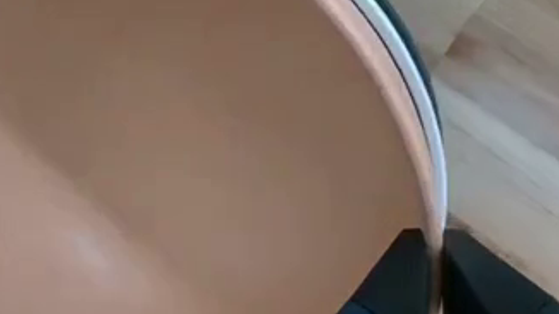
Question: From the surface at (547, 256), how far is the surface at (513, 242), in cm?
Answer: That's roughly 1.7 cm.

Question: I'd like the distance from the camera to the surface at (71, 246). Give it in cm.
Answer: It's roughly 16.1 cm from the lens.

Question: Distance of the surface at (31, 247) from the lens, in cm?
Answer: I'd estimate 16.0 cm.

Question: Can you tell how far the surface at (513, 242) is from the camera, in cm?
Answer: Its depth is about 23.0 cm.

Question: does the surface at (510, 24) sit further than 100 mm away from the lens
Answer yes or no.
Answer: Yes

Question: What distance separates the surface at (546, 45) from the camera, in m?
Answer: Estimated at 0.200 m.

